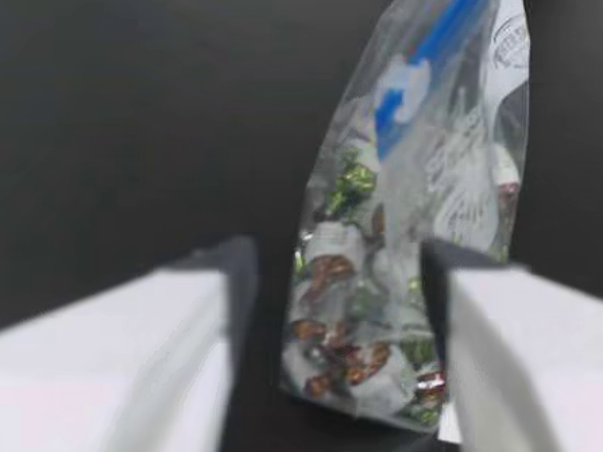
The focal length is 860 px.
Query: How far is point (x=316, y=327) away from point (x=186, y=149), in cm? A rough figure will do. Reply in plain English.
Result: approx 13 centimeters
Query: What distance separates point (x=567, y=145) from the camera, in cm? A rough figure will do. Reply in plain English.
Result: It's about 42 centimeters away.
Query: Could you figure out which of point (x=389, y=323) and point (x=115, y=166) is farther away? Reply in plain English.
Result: The more distant is point (x=115, y=166).
